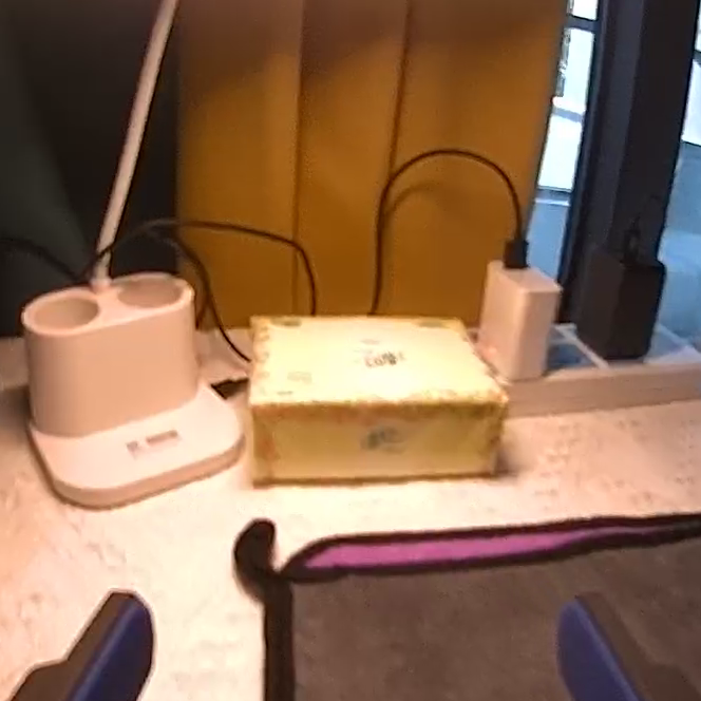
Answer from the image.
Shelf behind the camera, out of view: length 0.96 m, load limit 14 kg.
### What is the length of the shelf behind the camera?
The shelf behind the camera is 0.96 m long.

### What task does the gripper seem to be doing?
It seems to be handling or folding a dark grey cloth with a purple underside.

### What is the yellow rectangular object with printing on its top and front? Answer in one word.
Box

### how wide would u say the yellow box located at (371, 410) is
0.120 m

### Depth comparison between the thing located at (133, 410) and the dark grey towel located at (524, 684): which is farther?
the thing located at (133, 410)

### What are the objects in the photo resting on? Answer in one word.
Table

